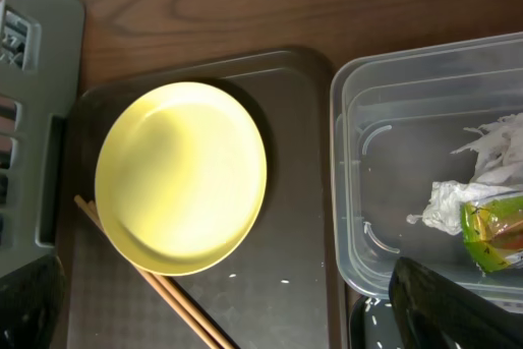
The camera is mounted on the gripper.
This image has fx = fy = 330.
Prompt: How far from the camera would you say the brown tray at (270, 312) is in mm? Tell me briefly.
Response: Depth: 280 millimetres.

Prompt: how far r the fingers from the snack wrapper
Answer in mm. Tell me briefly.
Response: Around 216 millimetres to the snack wrapper.

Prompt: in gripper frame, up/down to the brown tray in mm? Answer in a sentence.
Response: Nudge it 160 millimetres down.

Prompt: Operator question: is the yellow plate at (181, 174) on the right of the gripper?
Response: nope

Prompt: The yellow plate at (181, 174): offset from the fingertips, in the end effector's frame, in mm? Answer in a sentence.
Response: Move the gripper 43 millimetres left, 76 millimetres down and 226 millimetres forward.

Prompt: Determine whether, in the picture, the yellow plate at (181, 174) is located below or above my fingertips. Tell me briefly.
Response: The yellow plate at (181, 174) appears above the fingertips in the picture.

